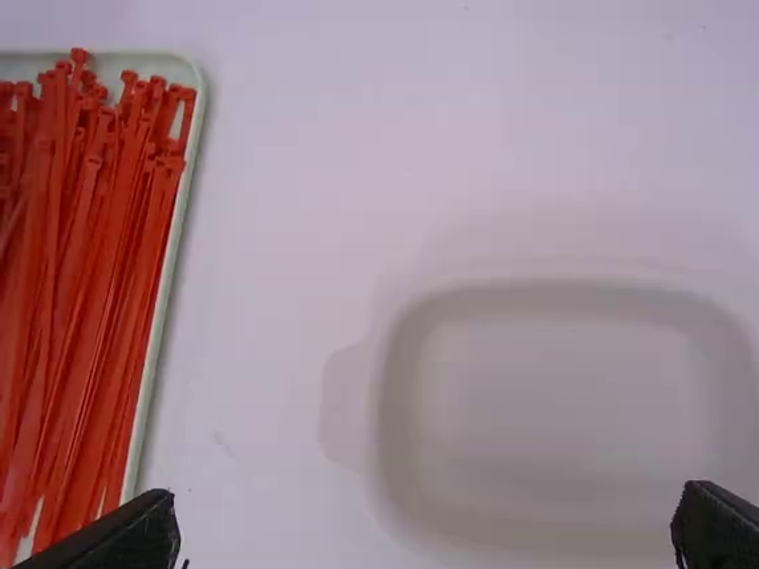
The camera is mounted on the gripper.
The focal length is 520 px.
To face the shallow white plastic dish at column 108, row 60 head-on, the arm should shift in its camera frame up.
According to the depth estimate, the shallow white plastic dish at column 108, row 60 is 361 millimeters from the camera.
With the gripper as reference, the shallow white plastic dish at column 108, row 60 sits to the left.
